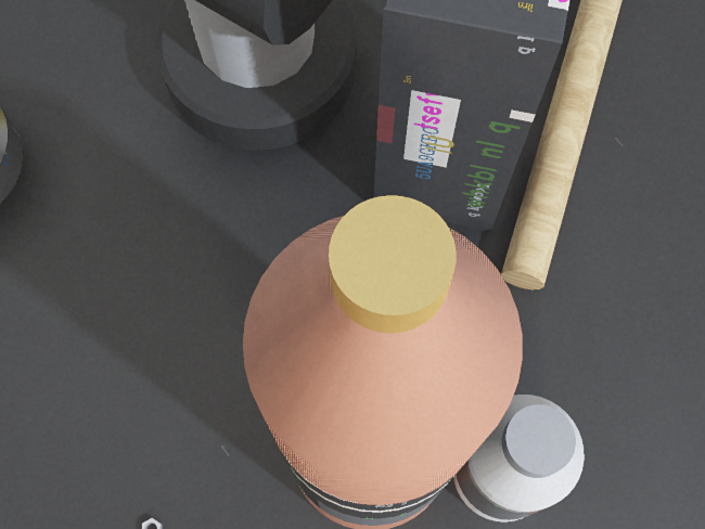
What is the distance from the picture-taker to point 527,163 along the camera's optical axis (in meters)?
0.570

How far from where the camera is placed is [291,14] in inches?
17.95

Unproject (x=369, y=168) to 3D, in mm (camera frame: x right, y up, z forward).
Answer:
(10, 59, 569)

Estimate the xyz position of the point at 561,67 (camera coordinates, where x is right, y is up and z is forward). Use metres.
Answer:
(0.133, 0.125, 0.592)

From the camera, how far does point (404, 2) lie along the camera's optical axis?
1.209 ft

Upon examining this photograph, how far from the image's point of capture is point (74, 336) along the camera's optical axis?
53.4 cm

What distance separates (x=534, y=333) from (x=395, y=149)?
13.9cm

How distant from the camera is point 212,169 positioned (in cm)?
56.8

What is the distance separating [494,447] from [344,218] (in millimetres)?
228

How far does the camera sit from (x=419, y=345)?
0.788ft

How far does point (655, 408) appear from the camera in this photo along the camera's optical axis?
520 mm

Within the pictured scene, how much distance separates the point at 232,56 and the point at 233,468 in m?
0.227

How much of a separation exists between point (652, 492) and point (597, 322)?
0.098 m

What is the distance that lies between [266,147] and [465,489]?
0.234m

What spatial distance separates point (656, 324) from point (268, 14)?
28.1cm

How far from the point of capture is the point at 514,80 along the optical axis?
0.395 meters

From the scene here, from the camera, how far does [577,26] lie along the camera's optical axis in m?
0.579

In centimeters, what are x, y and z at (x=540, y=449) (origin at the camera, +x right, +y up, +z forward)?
(8.1, -7.9, 39.9)
